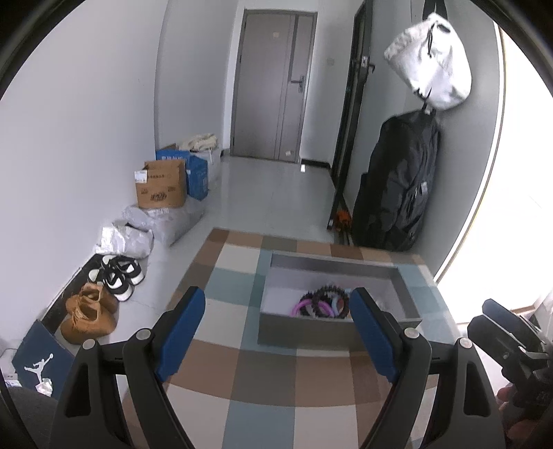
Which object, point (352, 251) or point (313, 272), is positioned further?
point (352, 251)

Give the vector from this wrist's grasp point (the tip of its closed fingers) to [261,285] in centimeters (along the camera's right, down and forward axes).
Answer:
(-2.0, 3.6, 16.7)

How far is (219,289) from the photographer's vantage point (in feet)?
0.918

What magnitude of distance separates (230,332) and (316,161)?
2485mm

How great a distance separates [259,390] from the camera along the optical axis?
0.171 meters

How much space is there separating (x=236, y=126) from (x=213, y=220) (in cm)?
162.1

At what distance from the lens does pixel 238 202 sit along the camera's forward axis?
144.9 centimetres

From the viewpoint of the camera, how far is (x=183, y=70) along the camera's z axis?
1.085 meters

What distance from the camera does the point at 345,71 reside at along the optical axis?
1762 millimetres

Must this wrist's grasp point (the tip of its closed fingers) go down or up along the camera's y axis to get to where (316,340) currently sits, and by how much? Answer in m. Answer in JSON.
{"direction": "down", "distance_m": 0.076}

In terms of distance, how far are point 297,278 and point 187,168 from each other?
3.705ft

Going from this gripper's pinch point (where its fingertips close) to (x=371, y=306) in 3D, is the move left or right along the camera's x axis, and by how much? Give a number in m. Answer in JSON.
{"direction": "right", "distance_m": 0.045}

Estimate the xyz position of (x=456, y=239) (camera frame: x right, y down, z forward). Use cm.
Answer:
(42.7, 1.0, 37.1)

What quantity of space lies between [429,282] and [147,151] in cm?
138.0

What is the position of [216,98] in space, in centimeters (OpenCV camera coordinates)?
(-61.7, -141.6, 181.6)

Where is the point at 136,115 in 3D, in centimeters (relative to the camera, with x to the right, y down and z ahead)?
(-73.7, -63.9, 81.5)

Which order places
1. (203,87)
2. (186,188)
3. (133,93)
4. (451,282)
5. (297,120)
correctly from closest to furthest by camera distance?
1. (451,282)
2. (133,93)
3. (186,188)
4. (203,87)
5. (297,120)

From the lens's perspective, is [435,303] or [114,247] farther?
[114,247]

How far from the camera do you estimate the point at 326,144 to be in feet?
7.560

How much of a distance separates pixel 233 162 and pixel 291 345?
2.311 metres

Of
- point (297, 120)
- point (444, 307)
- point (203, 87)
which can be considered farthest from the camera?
point (297, 120)

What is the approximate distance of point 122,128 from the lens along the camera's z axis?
0.751 meters

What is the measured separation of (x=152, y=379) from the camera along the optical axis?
0.046m

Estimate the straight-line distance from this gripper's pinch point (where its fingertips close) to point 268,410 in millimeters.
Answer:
134

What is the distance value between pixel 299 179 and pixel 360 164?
2.801ft

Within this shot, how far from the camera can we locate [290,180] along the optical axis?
1949mm

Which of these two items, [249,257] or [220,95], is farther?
[220,95]
